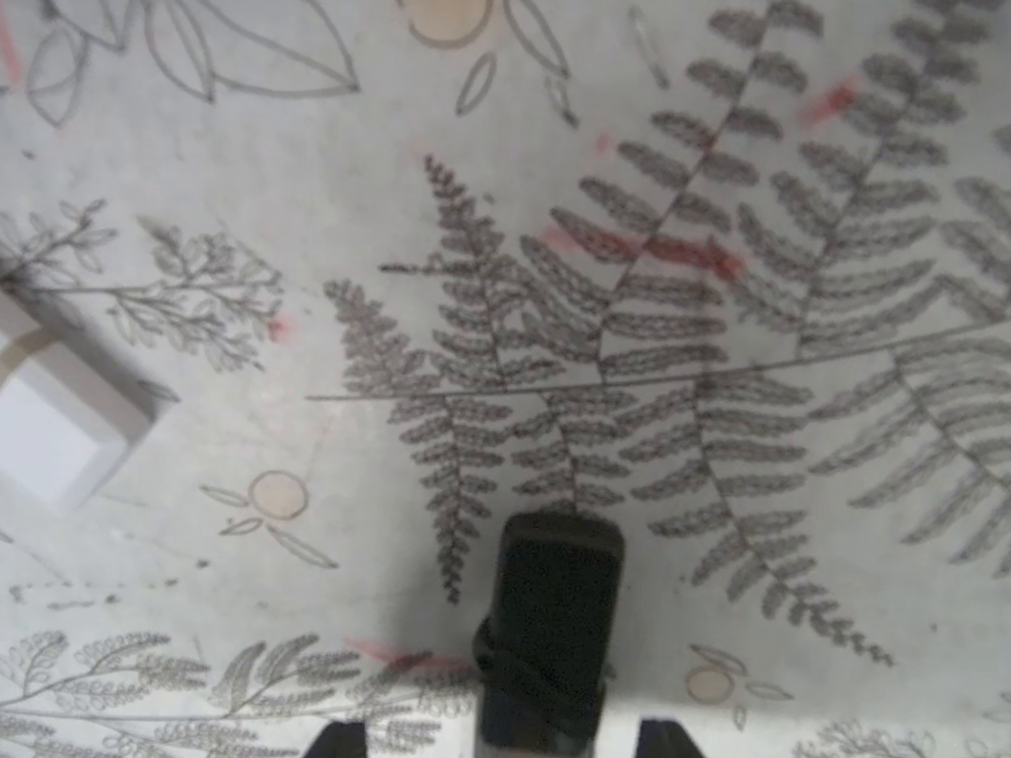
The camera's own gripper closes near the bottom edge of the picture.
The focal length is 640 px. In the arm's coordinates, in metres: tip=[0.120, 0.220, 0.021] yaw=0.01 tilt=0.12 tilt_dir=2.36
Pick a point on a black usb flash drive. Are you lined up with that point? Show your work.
Black usb flash drive: at (549, 612)
Where the gripper would land: (507, 726)
Error right in the image ≈ 0.005 m
Error up in the image ≈ 0.020 m
Image right, in the arm's axes = (cos(yaw), sin(yaw)) = (cos(0.01), sin(0.01)) = (1.000, 0.010)
Image up, in the arm's axes = (-sin(yaw), cos(yaw)) = (-0.010, 1.000)
Move = error right * image right + error up * image up = 0.005 * (1.000, 0.010) + 0.020 * (-0.010, 1.000) = (0.005, 0.020) m
New position = tip + move = (0.120, 0.220) + (0.005, 0.020) = (0.125, 0.240) m
Distance to move = sqrt(0.005^2 + 0.020^2) = 0.021 m
Lined up (within 0.02 m)? 0.021 >= 0.02, so no
